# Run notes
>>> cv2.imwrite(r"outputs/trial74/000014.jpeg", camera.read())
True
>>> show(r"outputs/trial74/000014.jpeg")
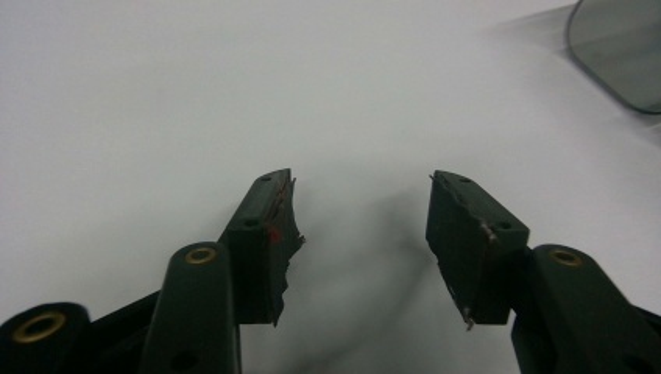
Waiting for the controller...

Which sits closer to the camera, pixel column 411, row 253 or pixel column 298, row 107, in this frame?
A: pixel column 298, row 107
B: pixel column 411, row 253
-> B
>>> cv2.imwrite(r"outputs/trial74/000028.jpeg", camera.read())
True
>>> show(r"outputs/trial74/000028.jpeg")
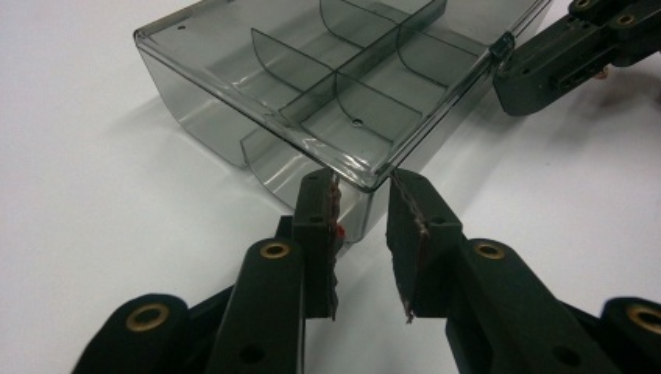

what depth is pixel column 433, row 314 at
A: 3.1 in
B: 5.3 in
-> A
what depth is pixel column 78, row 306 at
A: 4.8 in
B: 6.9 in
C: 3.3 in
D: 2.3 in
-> A
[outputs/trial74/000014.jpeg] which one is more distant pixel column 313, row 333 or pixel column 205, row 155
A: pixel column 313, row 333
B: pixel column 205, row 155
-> B
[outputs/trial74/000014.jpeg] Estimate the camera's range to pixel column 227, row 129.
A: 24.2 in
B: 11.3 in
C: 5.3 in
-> C
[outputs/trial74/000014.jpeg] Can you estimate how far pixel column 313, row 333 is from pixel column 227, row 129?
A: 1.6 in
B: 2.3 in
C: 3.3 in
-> C
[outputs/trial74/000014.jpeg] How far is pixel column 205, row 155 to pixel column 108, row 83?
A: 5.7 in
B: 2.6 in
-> B
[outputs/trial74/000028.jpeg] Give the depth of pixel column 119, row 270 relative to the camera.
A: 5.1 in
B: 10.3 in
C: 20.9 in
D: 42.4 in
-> A
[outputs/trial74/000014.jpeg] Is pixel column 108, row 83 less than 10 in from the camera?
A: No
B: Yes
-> B
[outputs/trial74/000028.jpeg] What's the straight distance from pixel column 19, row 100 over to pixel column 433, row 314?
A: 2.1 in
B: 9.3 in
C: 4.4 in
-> B
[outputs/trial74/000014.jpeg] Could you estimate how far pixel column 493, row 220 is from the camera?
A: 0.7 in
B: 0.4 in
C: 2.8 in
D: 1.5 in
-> C
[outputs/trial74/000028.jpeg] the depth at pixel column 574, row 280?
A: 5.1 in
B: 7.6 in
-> A
